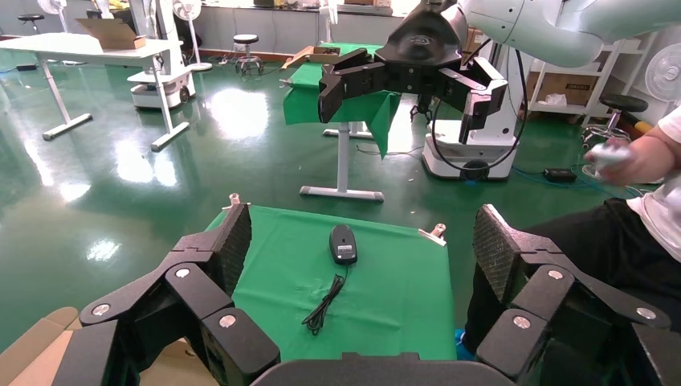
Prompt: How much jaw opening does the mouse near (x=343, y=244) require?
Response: ~7.2cm.

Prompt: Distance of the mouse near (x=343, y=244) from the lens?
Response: ~94.5cm.

